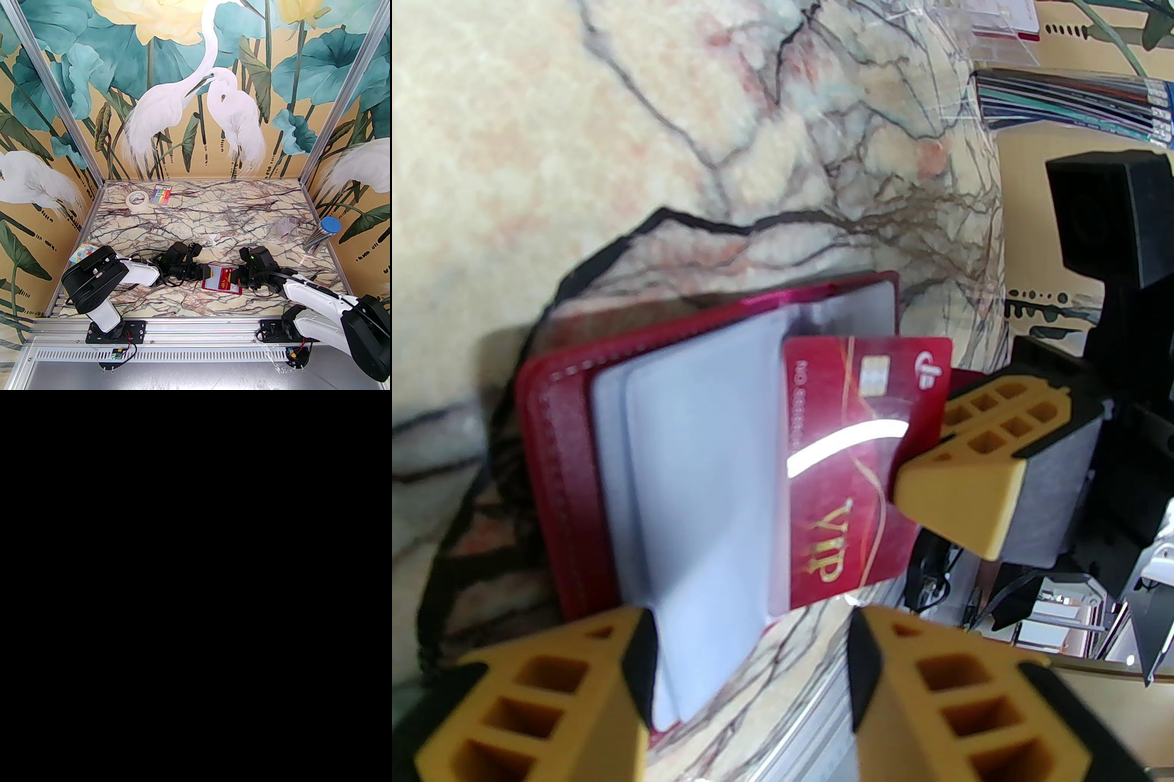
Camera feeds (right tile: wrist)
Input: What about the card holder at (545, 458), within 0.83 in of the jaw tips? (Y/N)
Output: N
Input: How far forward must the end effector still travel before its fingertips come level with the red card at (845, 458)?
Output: Approx. 1.9 in.
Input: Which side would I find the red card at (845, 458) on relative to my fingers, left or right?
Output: Right, I think.
